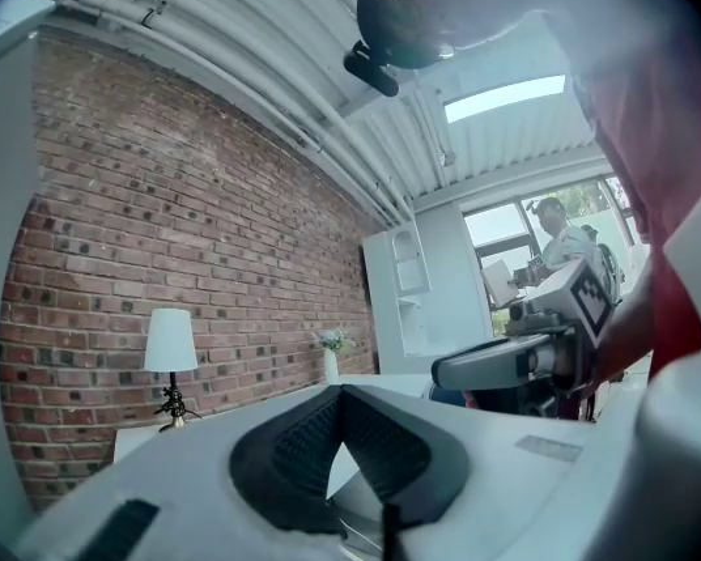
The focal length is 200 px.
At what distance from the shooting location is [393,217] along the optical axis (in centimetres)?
288.4

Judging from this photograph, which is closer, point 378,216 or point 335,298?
point 335,298

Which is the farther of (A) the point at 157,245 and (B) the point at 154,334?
(A) the point at 157,245

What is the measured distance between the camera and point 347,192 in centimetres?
218.5

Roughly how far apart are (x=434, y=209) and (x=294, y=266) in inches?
101.22

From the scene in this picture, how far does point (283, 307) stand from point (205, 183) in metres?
0.766

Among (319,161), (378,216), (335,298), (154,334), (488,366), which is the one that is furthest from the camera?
(378,216)

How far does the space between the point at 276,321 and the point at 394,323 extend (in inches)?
40.49

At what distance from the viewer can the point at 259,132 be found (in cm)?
117.9

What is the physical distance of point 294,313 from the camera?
1.093 metres

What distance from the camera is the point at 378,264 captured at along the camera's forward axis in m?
1.824

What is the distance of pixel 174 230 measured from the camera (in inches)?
24.56

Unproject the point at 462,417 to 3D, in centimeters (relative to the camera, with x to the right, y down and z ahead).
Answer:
(4.8, 5.6, 6.6)

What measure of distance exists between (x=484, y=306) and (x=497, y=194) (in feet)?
5.368

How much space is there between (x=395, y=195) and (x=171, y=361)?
2.478m

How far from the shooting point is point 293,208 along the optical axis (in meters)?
1.313

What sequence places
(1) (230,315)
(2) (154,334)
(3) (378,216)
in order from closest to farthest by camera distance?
(2) (154,334) → (1) (230,315) → (3) (378,216)

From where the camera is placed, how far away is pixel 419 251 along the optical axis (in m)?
1.652

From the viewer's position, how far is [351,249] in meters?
1.890

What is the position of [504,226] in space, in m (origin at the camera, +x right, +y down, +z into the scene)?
(2.278, -0.812, 2.517)

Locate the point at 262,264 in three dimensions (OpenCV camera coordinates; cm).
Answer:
(-46.7, -8.7, 98.3)

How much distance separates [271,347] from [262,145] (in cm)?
135.0

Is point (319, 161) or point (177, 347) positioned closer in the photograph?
point (177, 347)
